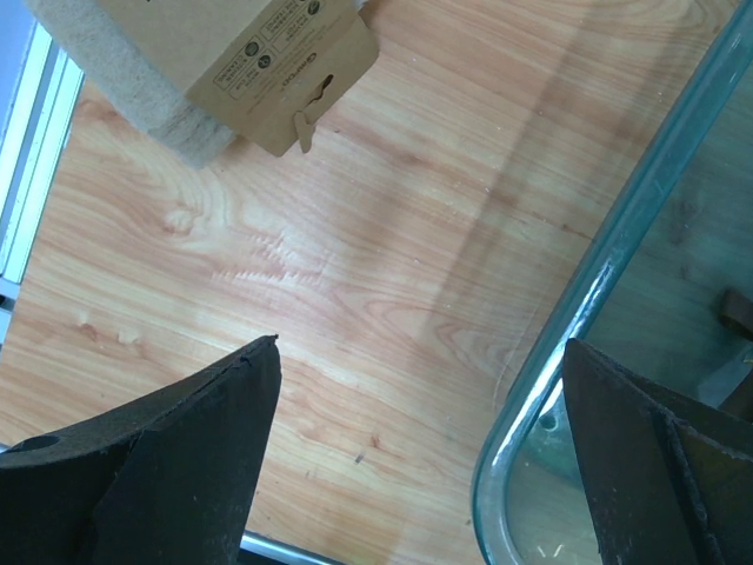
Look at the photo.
1. Is the cardboard-labelled pack at (260, 59) neither left of the centre nor in the exact middle of the photo?
No.
2. If the gripper shifted slightly left, as seen from its camera, would its distance to the cardboard-labelled pack at (260, 59) become larger or smaller?
Smaller.
